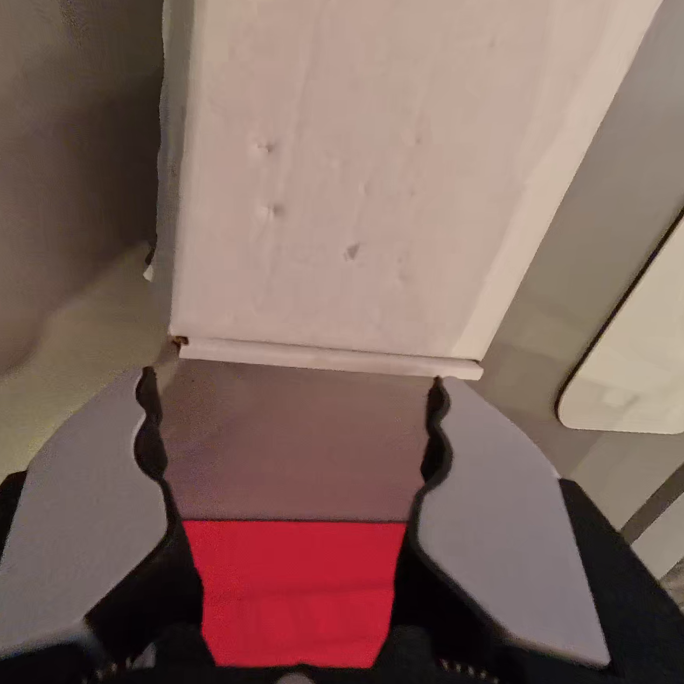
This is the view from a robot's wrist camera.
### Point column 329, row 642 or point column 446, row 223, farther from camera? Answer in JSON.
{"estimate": "point column 329, row 642"}

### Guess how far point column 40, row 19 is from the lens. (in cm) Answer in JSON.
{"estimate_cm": 11.4}

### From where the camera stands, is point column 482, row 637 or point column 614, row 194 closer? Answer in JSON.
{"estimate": "point column 482, row 637"}

